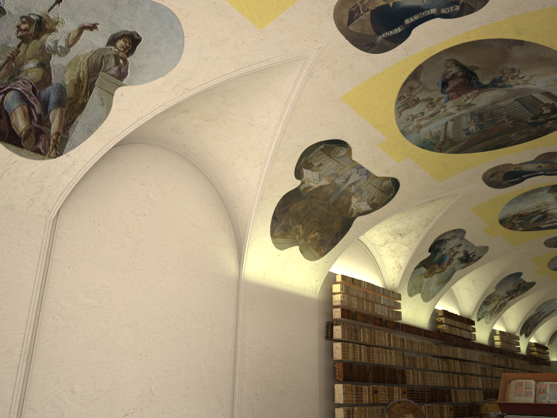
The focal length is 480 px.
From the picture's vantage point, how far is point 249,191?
11181 millimetres

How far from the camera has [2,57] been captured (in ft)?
22.4

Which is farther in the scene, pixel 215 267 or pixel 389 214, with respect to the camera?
pixel 389 214

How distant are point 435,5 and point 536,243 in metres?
14.8

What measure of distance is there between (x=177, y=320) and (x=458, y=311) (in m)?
17.1

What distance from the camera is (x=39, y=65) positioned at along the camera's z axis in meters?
7.14

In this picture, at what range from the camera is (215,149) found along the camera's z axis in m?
10.7

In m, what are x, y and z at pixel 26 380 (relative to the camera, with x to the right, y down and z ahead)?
(-3.86, 2.47, 7.37)

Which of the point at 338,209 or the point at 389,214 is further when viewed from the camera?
the point at 389,214

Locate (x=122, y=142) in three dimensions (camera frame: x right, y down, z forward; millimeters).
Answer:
(-3129, -1516, 9651)

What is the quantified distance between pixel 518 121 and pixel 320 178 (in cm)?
471

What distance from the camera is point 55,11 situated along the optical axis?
677 centimetres

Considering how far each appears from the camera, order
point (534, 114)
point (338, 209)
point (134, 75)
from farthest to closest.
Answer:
1. point (338, 209)
2. point (534, 114)
3. point (134, 75)

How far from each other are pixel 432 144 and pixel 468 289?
42.6 feet

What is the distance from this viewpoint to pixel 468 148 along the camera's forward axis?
12248 millimetres

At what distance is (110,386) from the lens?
843cm

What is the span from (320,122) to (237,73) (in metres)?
2.40

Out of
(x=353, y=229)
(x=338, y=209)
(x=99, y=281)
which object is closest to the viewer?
(x=99, y=281)

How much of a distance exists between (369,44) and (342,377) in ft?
28.4

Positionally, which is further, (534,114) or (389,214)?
(389,214)

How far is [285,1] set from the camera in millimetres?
7615

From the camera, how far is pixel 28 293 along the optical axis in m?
7.56

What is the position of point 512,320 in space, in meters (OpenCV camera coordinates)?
(13.89, 6.04, 28.68)
